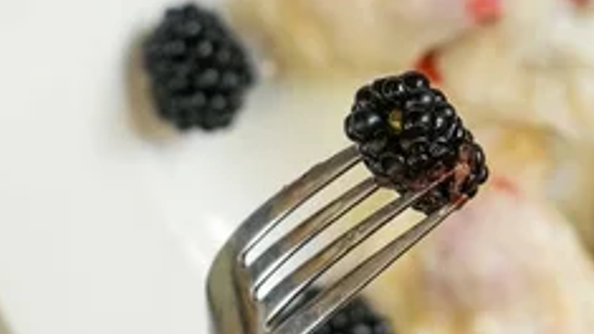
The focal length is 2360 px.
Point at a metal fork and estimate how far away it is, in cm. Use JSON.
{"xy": [289, 284], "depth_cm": 38.7}
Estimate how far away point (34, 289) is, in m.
0.470
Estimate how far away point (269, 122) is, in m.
0.491
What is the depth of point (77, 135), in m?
0.474
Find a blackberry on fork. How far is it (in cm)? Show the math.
Location: (415, 140)
Endpoints: (360, 89), (473, 196)
Apparent size = sqrt((473 - 360)^2 + (196 - 89)^2) = 156 px
True size: about 2.4 cm
Depth = focal length * true size / apparent size = 2360 * 2.4 / 156 = 36.3 cm
